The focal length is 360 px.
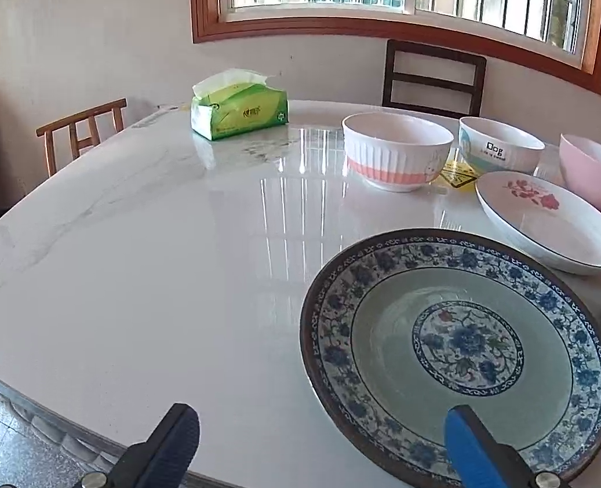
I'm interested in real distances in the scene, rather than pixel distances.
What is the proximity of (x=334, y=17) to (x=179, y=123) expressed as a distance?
2.557ft

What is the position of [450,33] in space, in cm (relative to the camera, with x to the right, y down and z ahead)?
(48.8, -75.1, 99.1)

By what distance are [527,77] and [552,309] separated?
1213mm

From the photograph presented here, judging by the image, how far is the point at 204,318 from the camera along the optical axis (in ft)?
0.725

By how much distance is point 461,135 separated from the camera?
399mm

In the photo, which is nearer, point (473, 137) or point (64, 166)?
point (473, 137)

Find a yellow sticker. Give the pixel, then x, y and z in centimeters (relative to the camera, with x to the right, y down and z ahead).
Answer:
(460, 177), at (19.6, -9.0, 40.9)

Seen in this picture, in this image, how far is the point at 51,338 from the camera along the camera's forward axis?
0.208m

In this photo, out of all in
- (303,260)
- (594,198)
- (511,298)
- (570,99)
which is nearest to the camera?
(511,298)

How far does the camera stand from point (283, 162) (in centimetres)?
43.1

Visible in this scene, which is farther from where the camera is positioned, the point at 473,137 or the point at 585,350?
the point at 473,137

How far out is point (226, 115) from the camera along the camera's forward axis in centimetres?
50.0

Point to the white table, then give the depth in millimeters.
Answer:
(124, 278), 258 millimeters

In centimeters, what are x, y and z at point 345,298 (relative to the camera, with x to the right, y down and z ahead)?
(2.7, 3.2, 20.9)

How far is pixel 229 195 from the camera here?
14.21 inches

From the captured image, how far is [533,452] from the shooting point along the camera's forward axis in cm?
12.5

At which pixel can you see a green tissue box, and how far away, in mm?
[240,110], 508 mm

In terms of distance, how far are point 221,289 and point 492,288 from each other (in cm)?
19.2

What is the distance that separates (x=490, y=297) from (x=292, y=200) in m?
0.204

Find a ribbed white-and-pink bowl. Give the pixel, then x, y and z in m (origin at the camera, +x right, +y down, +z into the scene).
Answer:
(396, 150), at (0.086, -0.088, 0.312)

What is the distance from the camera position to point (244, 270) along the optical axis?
259 mm
